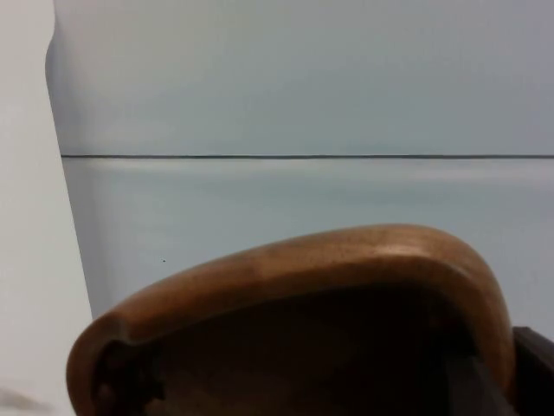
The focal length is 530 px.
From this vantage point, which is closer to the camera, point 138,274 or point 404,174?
point 404,174

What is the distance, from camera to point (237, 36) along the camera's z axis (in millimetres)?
459

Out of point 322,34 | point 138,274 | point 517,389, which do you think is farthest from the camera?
point 138,274

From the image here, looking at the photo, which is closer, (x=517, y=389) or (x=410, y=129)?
(x=517, y=389)

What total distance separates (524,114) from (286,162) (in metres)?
0.215

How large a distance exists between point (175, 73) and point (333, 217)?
0.662ft

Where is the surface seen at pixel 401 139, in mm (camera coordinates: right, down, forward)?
(116, -78, 493)

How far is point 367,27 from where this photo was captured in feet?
1.499

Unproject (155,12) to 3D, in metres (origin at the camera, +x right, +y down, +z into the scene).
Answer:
(-0.107, -0.187, 0.472)

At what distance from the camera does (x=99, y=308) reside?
621 millimetres

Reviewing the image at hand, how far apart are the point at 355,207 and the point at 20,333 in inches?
12.87

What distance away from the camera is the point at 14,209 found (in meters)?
0.459

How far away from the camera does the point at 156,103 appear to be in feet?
1.652

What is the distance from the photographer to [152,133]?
517 millimetres

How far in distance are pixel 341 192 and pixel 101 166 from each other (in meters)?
0.248

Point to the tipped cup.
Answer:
(294, 329)

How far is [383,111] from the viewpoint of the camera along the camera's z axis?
1.587ft

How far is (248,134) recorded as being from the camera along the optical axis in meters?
0.490
